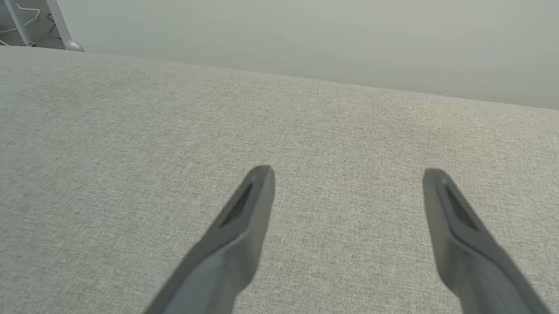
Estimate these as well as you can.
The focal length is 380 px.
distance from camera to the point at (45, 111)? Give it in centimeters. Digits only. 40.2
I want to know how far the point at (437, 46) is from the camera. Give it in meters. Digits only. 0.564
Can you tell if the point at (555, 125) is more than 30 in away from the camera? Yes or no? no
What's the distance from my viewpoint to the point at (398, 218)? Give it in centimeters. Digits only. 26.9
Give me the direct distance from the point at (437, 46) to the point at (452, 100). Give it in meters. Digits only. 0.186
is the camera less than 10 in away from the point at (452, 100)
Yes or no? no
